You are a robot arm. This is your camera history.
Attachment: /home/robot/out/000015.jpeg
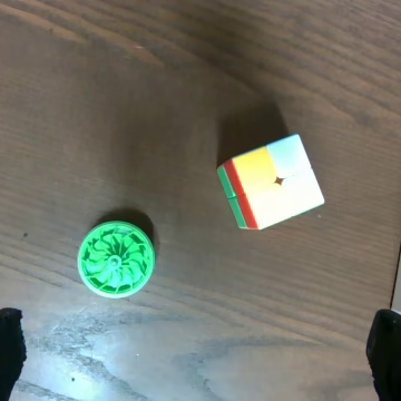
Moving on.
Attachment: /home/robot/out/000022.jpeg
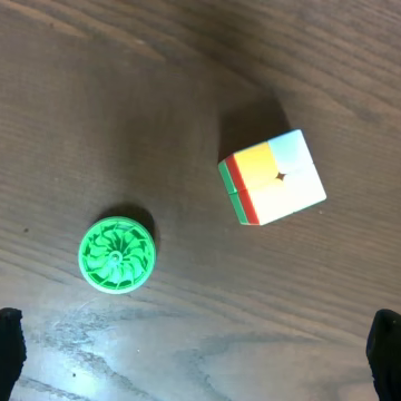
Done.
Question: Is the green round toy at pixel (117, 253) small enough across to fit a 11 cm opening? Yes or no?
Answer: Yes.

